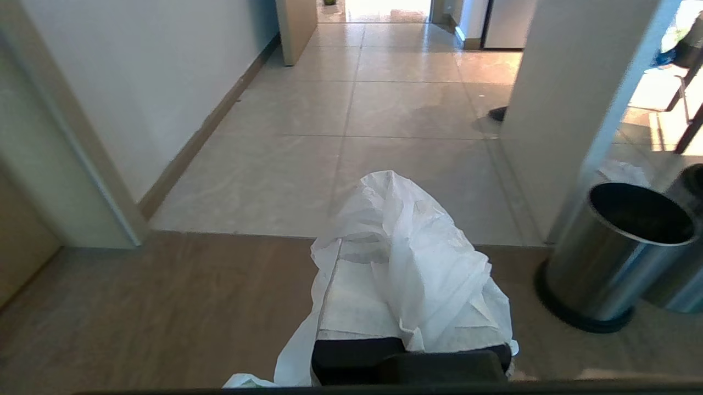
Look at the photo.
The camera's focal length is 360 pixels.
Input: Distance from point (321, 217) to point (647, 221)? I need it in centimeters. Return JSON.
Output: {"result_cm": 85.8}
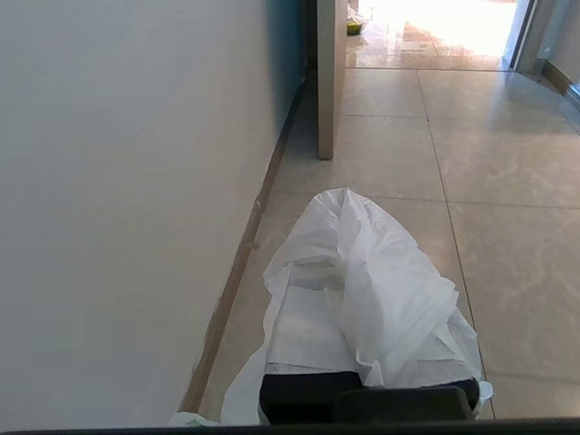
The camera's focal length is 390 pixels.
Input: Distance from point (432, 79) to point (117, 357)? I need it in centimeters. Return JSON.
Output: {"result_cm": 207.0}
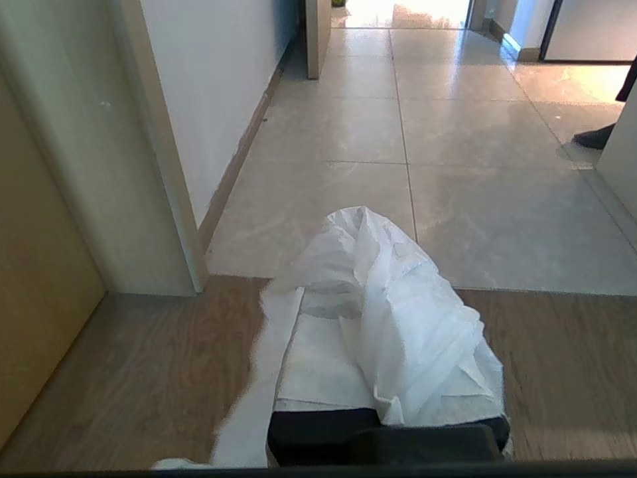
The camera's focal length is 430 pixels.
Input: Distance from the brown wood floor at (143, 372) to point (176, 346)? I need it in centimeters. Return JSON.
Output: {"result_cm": 8.4}
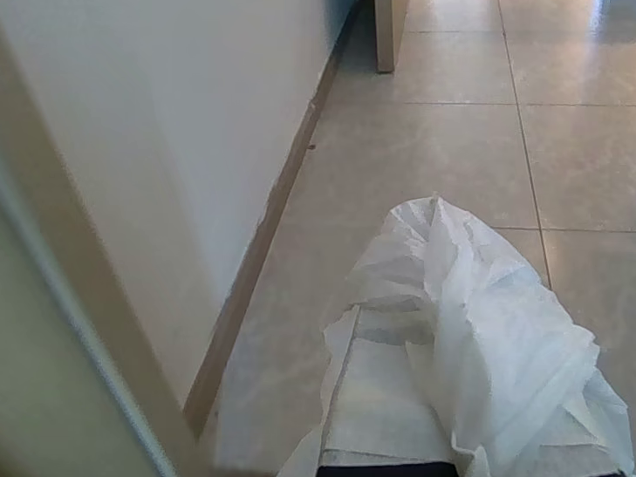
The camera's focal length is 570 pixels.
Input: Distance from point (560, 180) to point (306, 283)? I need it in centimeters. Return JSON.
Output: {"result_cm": 69.1}
